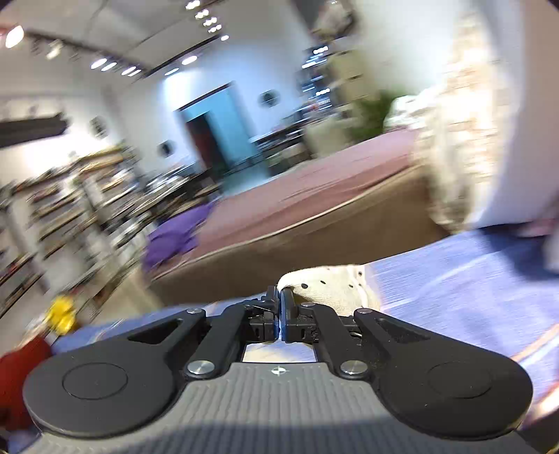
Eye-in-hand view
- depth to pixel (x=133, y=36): 2.98 metres.
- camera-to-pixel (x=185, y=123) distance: 4.53 metres.
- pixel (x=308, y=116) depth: 4.11 metres.
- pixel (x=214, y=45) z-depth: 3.96 metres.
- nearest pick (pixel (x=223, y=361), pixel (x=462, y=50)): Pixel (x=223, y=361).
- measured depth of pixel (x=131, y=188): 4.17 metres.
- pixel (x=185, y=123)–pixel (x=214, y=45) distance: 1.64 metres.
